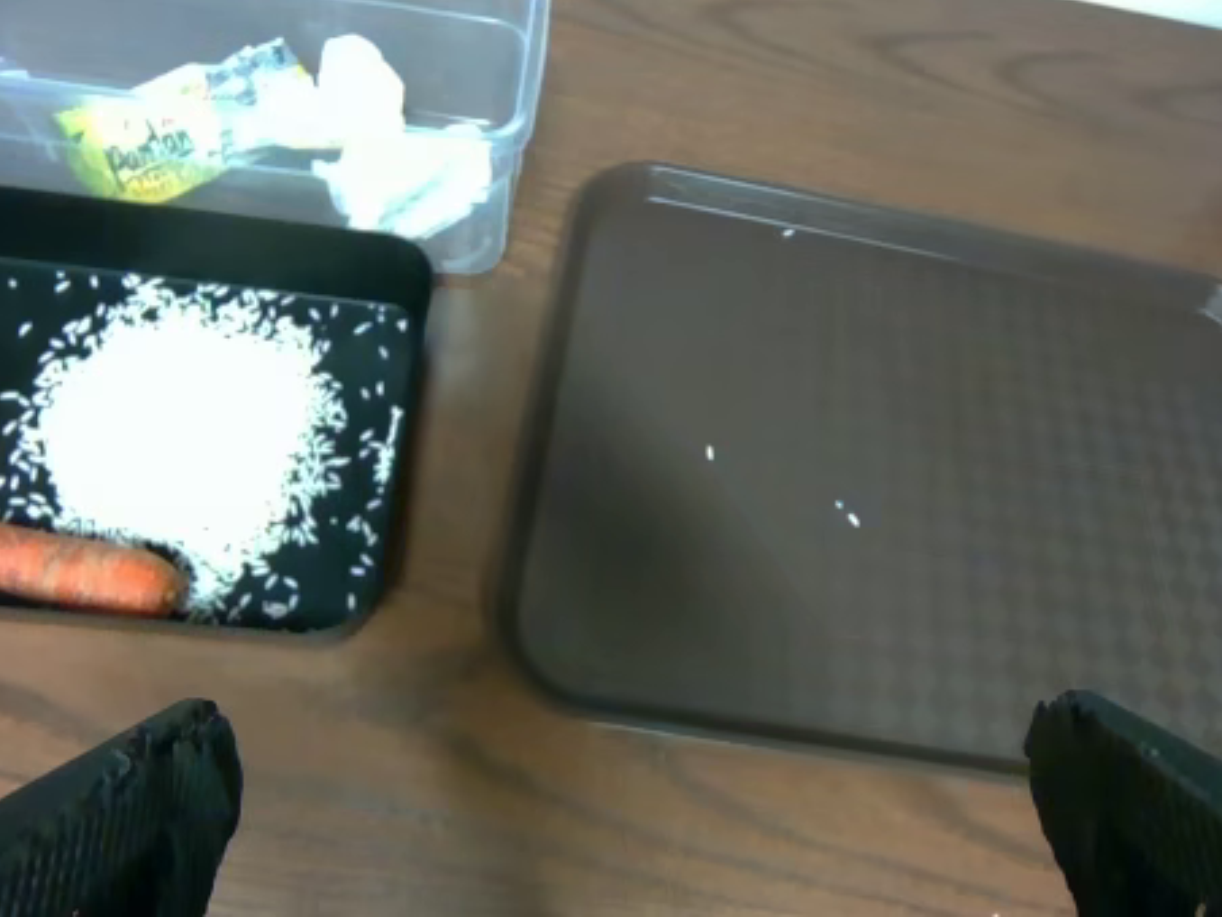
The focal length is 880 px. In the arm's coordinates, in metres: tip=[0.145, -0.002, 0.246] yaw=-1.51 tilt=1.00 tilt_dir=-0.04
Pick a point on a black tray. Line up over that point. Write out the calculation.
Black tray: at (817, 353)
Spot straight below the gripper: (512, 885)
Offset right in the image ≈ 0.136 m
Offset up in the image ≈ 0.246 m
Image right, in the arm's axes = (cos(yaw), sin(yaw)) = (cos(-1.51), sin(-1.51)) = (0.061, -0.998)
Image up, in the arm's axes = (-sin(yaw), cos(yaw)) = (0.998, 0.061)
Move = offset right * image right + offset up * image up = 0.136 * (0.061, -0.998) + 0.246 * (0.998, 0.061) = (0.254, -0.121) m
Target = tip + move = (0.145, -0.002) + (0.254, -0.121) = (0.399, -0.123) m
Distance to move = sqrt(0.254^2 + (-0.121)^2) = 0.281 m
Lined up before the move (within 0.02 m)? 0.281 >= 0.02, so no
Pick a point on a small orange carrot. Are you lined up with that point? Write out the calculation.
Small orange carrot: at (60, 569)
Spot straight below the gripper: (512, 885)
Offset right in the image ≈ -0.177 m
Offset up in the image ≈ 0.100 m
Image right, in the arm's axes = (cos(yaw), sin(yaw)) = (cos(-1.51), sin(-1.51)) = (0.061, -0.998)
Image up, in the arm's axes = (-sin(yaw), cos(yaw)) = (0.998, 0.061)
Move = offset right * image right + offset up * image up = -0.177 * (0.061, -0.998) + 0.100 * (0.998, 0.061) = (0.089, 0.183) m
Target = tip + move = (0.145, -0.002) + (0.089, 0.183) = (0.234, 0.181) m
Distance to move = sqrt(0.089^2 + 0.183^2) = 0.203 m
Lined up (within 0.02 m)? 0.203 >= 0.02, so no
